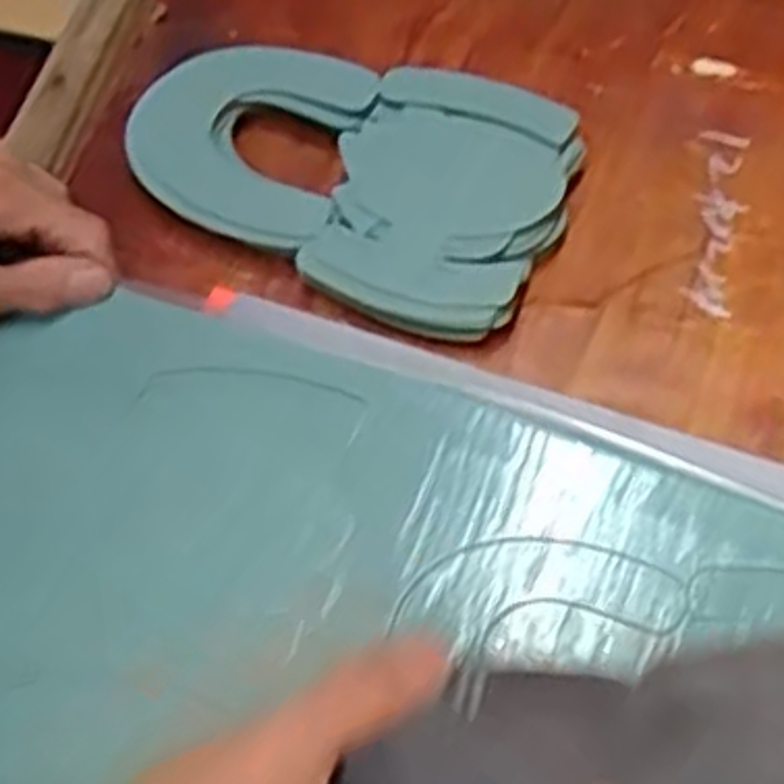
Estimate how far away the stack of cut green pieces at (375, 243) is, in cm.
56.5
